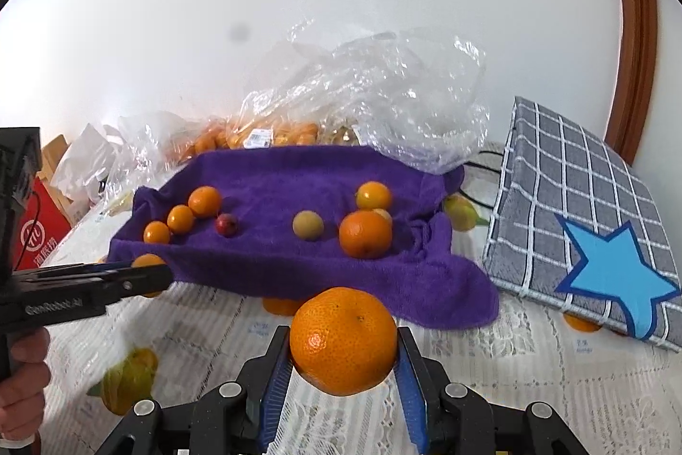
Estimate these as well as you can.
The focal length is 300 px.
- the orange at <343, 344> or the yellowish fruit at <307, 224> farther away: The yellowish fruit
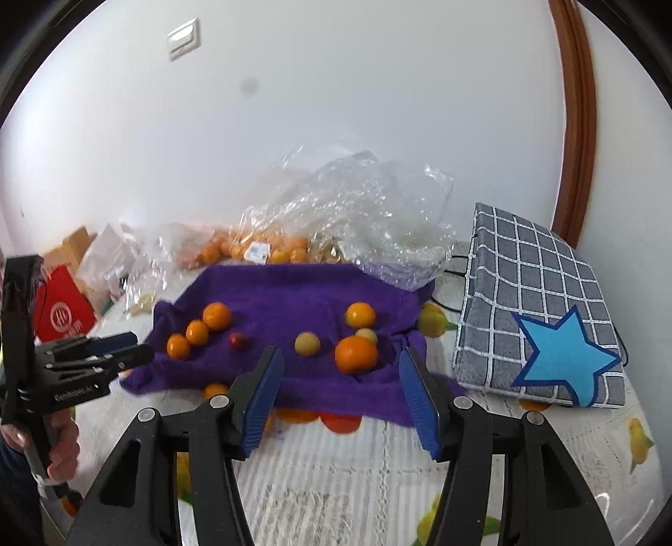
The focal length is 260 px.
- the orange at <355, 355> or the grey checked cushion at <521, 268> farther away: The grey checked cushion
